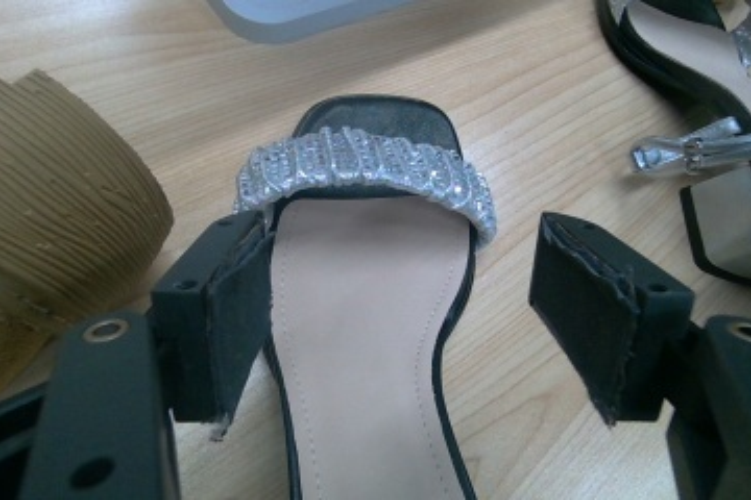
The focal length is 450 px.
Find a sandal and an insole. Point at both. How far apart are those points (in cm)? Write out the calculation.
Sandal: at (749, 207), depth ≈ 20.3 cm
Insole: at (368, 255), depth ≈ 17.0 cm
Difference in the image plane ≈ 17.3 cm
Depth difference = 20.3 − 17.0 = 3.3 cm
Distance = √(difference in the image plane² + depth difference²) = √(17.3² + 3.3²) = 17.6 cm
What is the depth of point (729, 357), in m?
0.06
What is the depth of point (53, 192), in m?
0.10
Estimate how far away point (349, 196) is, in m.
0.18
